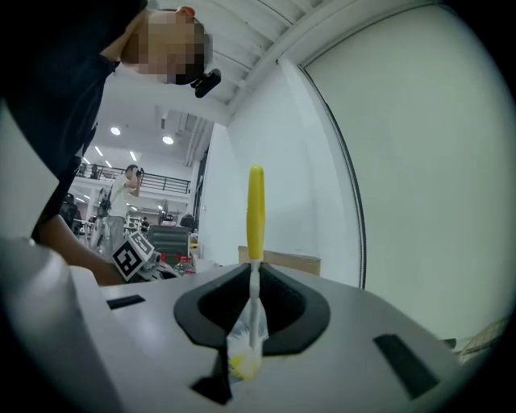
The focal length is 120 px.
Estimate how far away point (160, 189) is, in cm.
512.2
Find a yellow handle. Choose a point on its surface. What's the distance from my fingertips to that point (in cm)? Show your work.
Where the fingertips would meet: at (249, 262), depth ≈ 10.7 cm
Yellow handle: at (255, 214), depth ≈ 10.9 cm
Ahead = object depth - fingertip depth = 10.9 - 10.7 = 0.2 cm
Right of the fingertips ≈ 0.6 cm
Down from the fingertips ≈ -4.5 cm
Total distance = √(ahead² + right² + down²) = √(0.2² + 0.6² + (-4.5)²) = 4.5 cm
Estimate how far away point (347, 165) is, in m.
0.495
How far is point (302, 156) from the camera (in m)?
0.526
